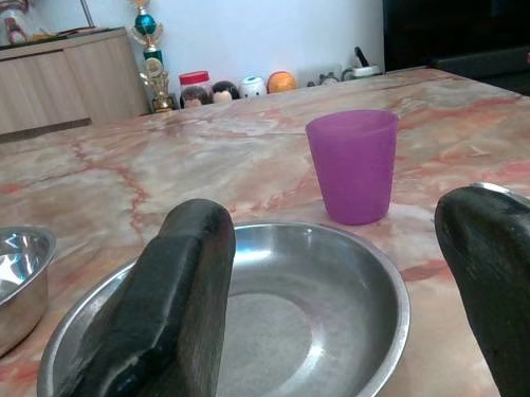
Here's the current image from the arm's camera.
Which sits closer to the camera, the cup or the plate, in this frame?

The plate.

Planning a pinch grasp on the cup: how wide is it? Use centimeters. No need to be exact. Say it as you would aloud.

Six centimetres.

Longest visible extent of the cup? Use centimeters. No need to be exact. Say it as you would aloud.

Ten centimetres.

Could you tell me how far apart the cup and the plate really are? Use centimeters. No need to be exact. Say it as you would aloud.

Fifteen centimetres.

